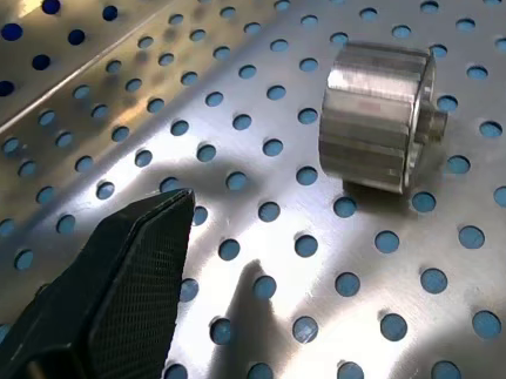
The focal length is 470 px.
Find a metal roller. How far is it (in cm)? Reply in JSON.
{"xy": [379, 116], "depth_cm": 11.3}
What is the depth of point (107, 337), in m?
0.06
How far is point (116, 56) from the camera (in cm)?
17.5
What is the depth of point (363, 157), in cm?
11.7
